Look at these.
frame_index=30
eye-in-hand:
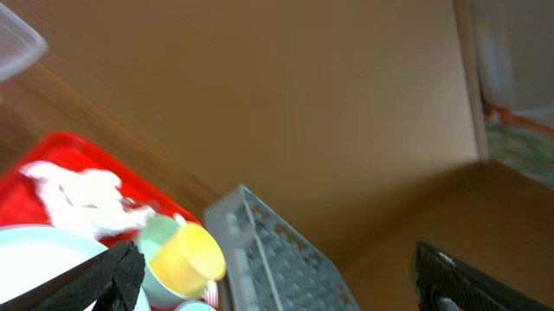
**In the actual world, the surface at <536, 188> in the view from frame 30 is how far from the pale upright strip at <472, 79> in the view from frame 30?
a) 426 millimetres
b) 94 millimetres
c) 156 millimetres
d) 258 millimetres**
a

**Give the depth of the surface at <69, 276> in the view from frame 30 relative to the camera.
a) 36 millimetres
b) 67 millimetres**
b

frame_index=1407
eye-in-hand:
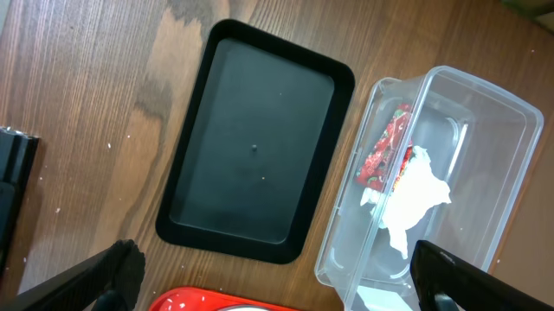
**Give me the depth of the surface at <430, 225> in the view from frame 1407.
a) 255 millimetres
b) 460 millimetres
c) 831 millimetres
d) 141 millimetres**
b

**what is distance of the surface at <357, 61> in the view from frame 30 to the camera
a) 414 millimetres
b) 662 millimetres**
b

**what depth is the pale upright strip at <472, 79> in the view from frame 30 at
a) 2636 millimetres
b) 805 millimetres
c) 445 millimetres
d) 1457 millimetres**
b

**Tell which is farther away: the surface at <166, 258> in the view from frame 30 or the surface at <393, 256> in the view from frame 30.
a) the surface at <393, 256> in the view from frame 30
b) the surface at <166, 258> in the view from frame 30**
a

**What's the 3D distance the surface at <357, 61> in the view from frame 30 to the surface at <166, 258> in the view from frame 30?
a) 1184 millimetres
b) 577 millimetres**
b

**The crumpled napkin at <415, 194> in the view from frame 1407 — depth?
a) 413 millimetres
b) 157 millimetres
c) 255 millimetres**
a

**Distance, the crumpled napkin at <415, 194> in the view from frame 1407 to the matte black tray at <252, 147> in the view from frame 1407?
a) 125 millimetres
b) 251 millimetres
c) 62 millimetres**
b

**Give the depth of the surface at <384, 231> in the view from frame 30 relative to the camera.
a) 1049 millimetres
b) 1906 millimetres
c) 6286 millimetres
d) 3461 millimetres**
a

